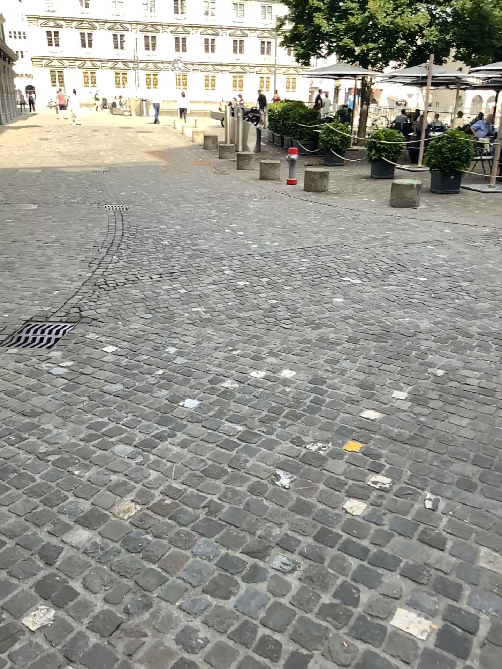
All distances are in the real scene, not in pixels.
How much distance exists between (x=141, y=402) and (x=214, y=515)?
106cm

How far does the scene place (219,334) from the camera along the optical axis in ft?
13.3

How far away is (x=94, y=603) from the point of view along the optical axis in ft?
5.82

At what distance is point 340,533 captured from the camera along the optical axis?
2090mm

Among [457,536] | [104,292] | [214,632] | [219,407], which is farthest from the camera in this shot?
[104,292]

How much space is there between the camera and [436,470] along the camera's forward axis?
2447mm

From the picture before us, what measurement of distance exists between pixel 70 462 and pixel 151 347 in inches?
55.3

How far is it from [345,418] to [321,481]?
568 mm

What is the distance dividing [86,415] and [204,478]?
2.84 feet

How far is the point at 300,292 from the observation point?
4.96 m

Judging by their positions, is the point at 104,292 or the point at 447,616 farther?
the point at 104,292

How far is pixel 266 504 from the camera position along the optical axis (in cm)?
226

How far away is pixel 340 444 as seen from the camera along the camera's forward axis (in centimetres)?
266

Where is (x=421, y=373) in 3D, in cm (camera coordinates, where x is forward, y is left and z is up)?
(339, -104, -28)

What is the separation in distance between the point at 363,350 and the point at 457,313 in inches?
46.4

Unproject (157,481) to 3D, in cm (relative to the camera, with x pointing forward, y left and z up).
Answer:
(240, 40, -66)

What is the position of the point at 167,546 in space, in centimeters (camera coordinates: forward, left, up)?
(202, 30, -80)

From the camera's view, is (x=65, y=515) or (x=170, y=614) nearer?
(x=170, y=614)

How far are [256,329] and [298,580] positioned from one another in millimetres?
2414

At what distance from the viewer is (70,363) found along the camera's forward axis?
3621mm

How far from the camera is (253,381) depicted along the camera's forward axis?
3.32 meters

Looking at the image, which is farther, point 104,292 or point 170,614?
point 104,292

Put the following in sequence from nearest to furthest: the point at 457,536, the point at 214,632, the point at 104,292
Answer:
the point at 214,632, the point at 457,536, the point at 104,292
